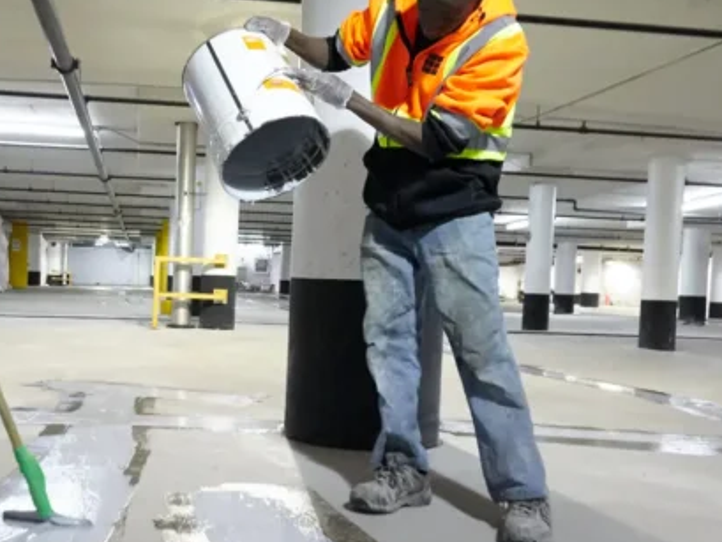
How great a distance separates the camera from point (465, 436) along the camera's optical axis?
11.0 feet

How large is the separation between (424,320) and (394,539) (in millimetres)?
957

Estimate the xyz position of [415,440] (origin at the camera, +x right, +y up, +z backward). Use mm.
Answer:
(141, -468, -2210)

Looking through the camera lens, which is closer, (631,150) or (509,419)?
(509,419)

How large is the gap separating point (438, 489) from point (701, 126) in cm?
900

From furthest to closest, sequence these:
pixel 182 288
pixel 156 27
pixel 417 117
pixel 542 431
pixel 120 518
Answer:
pixel 182 288 → pixel 156 27 → pixel 542 431 → pixel 417 117 → pixel 120 518

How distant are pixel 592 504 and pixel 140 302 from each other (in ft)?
54.8

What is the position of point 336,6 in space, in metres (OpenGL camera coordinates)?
(-0.11, 0.95, -2.97)

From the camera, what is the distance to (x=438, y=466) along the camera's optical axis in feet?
8.92

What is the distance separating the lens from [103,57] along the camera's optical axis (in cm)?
767

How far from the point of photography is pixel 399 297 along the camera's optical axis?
2250 mm

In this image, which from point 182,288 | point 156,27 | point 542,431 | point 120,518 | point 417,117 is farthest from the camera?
point 182,288

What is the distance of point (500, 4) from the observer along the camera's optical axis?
215cm

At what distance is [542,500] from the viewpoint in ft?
6.52

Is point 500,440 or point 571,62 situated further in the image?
point 571,62

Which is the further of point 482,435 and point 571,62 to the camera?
point 571,62

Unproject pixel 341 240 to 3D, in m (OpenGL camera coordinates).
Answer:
(-0.08, 0.10, -2.87)

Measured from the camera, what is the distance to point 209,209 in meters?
10.2

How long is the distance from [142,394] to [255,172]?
189 cm

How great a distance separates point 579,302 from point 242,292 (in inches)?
528

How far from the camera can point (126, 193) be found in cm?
1830

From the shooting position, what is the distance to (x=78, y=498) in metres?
1.99

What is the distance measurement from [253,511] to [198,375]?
3004 millimetres
